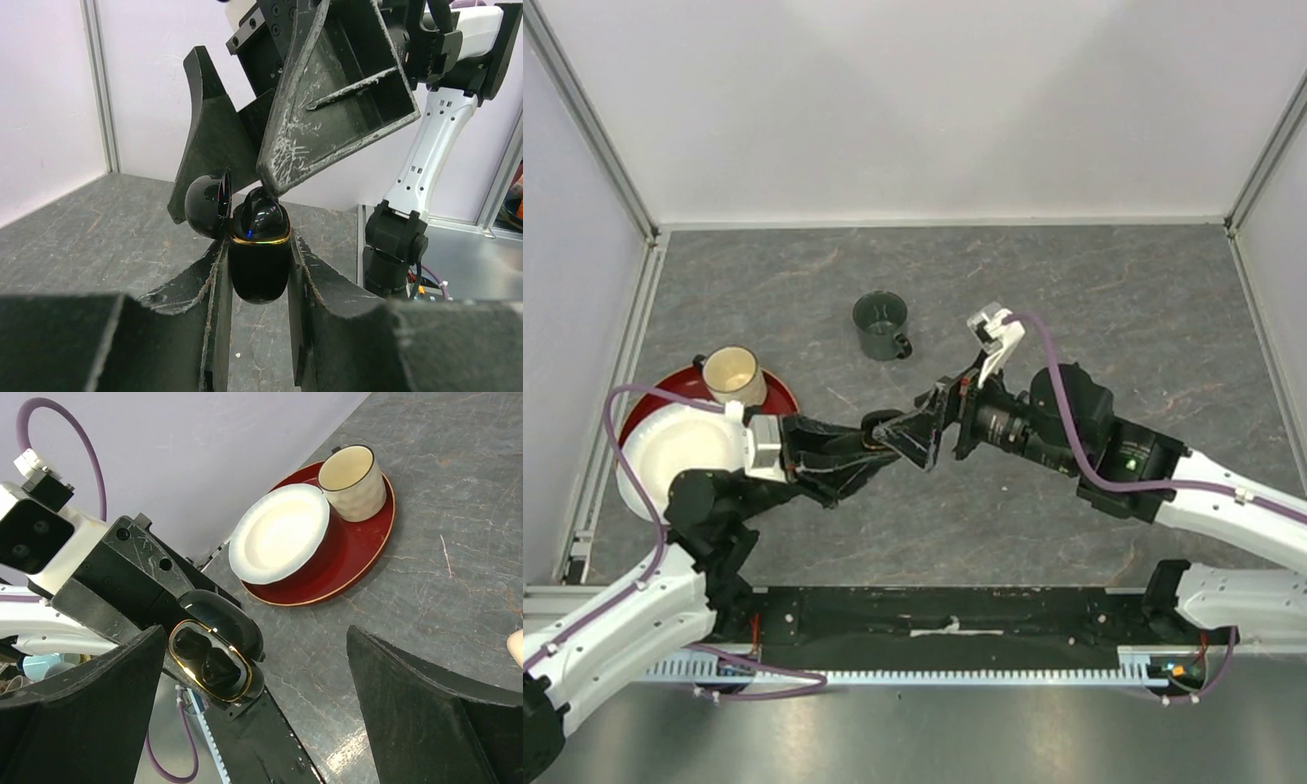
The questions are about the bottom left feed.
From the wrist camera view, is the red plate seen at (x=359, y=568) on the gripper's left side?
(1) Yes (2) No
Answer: 2
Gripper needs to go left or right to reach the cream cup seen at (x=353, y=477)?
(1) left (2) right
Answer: 2
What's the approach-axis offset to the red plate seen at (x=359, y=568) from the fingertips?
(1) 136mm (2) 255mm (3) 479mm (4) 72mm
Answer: 2
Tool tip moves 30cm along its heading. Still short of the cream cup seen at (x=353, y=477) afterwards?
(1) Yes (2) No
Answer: 1
